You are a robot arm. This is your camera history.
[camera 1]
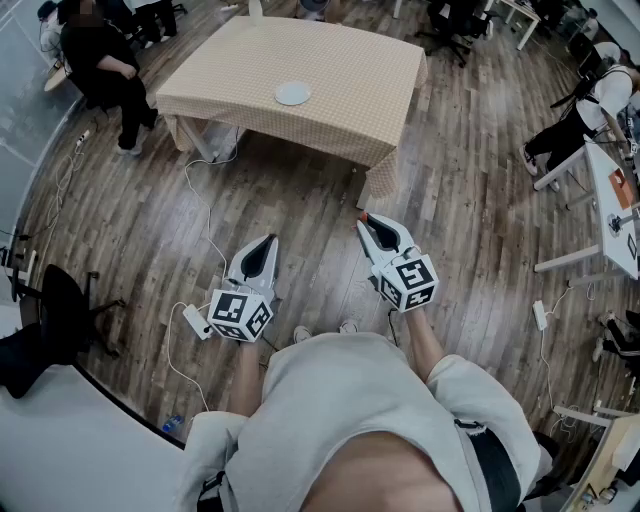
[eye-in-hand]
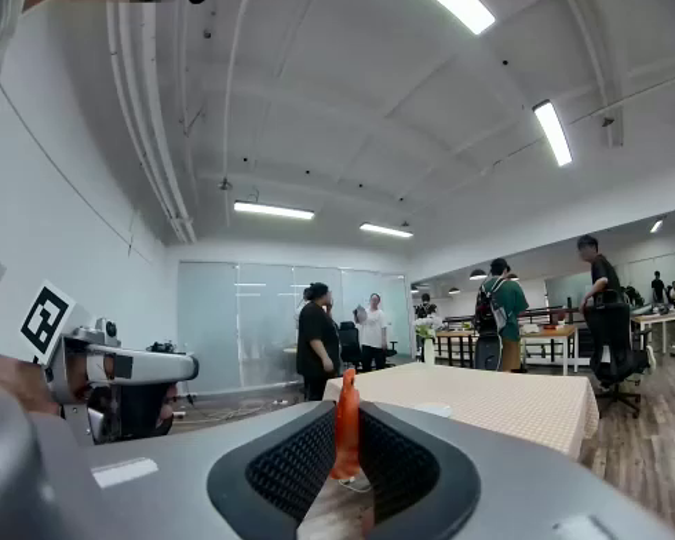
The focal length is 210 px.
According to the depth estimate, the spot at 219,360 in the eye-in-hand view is 10ft from the camera.
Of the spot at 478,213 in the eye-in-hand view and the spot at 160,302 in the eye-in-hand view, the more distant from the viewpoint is the spot at 478,213 in the eye-in-hand view.
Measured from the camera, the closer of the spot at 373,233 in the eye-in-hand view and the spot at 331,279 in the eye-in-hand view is the spot at 331,279 in the eye-in-hand view.
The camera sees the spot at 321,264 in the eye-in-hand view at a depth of 15ft.
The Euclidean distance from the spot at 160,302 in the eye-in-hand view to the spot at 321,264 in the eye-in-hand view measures 10ft.
